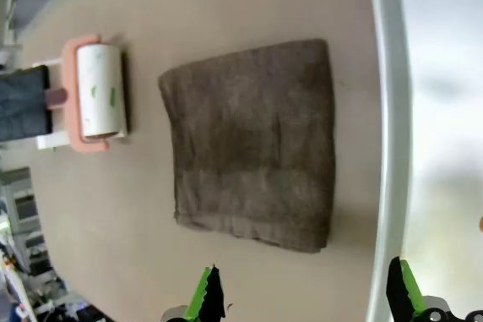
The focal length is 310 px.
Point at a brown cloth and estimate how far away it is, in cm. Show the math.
Position in the image: (250, 112)
Endpoints: (241, 52), (264, 241)
Apparent size = sqrt((264 - 241)^2 + (241 - 52)^2) = 190 px
True size ≈ 15.6 cm
Depth = focal length * true size / apparent size = 310 * 15.6 / 190 = 25.5 cm
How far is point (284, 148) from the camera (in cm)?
23.1
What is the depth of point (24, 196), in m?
1.691
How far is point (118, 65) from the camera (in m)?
0.316
